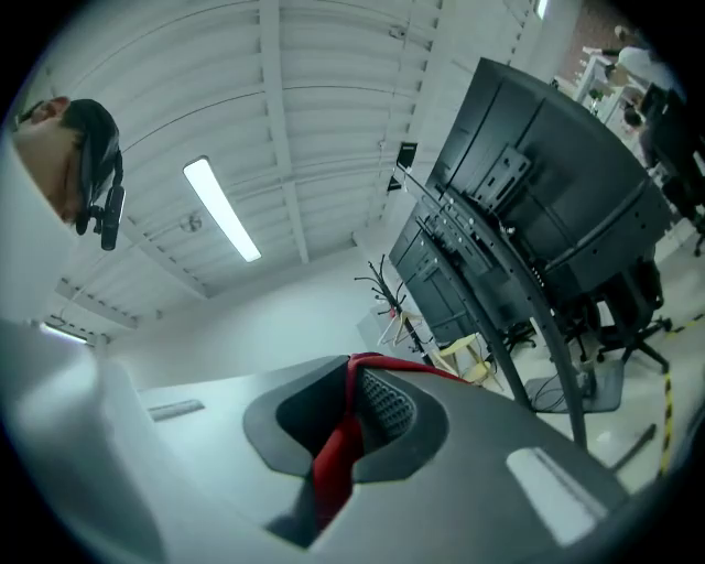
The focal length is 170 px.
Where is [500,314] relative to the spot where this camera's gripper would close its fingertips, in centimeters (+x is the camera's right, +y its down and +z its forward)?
(52.8, 7.8, 37.0)

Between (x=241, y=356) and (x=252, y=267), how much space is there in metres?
1.270

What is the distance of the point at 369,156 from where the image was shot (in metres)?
1.658

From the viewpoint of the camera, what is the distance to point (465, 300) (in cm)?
53.6

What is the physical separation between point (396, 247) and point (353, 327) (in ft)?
4.465

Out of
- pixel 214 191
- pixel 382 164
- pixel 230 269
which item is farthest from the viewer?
pixel 230 269

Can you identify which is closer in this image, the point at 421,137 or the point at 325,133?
the point at 325,133

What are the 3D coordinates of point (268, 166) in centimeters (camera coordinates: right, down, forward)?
(-79.8, -102.7, 127.8)

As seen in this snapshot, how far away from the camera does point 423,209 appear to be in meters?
0.757

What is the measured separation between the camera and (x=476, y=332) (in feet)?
2.070

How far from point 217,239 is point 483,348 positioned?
4003 mm

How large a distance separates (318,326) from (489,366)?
2122 mm

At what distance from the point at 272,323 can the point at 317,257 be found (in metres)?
1.188

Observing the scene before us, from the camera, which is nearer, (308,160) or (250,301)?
(308,160)

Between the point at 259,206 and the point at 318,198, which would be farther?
the point at 318,198

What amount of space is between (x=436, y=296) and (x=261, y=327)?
6.820 feet

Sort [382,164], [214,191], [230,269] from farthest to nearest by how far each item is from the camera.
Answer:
[230,269] → [382,164] → [214,191]

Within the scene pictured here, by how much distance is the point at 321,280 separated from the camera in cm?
239.8

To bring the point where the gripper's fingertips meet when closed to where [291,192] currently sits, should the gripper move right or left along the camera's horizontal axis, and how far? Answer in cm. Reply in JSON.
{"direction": "left", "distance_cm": 59.6}

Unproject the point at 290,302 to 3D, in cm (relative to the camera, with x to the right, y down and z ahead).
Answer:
(-87.7, 33.7, 218.5)

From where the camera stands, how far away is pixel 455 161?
494mm

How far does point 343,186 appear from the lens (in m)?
1.883

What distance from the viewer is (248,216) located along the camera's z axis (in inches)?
62.88

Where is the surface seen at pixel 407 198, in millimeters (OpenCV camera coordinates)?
(881, -1326, 2583)

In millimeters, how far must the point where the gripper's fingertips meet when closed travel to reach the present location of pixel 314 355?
2068

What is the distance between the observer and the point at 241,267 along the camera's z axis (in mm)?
2158

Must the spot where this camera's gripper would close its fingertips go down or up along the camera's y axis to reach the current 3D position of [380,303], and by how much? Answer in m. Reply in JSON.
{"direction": "down", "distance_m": 0.231}
